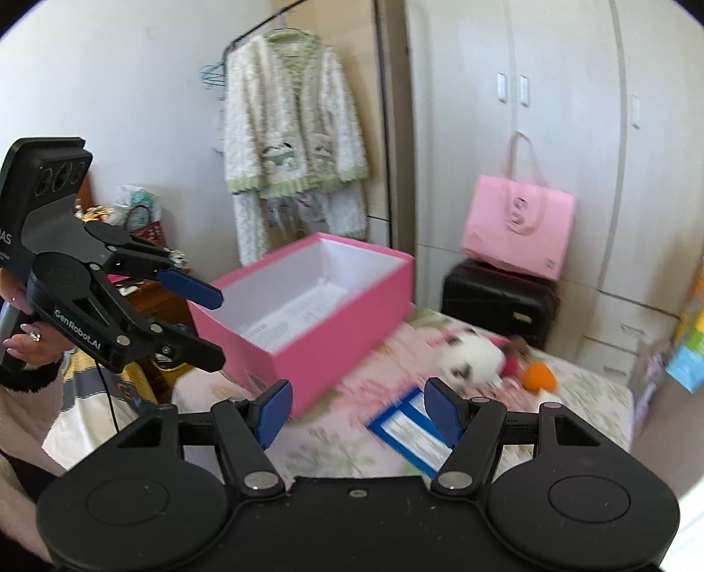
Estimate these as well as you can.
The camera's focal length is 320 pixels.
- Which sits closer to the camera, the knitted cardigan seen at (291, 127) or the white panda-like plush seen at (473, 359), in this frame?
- the white panda-like plush
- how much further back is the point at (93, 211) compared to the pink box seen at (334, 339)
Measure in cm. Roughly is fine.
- 60 centimeters
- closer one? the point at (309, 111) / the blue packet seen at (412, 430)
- the blue packet seen at (412, 430)
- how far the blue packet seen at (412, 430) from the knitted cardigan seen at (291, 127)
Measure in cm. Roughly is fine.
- 106 centimeters
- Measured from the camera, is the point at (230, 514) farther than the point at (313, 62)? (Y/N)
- N
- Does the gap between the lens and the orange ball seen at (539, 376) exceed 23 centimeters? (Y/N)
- Y
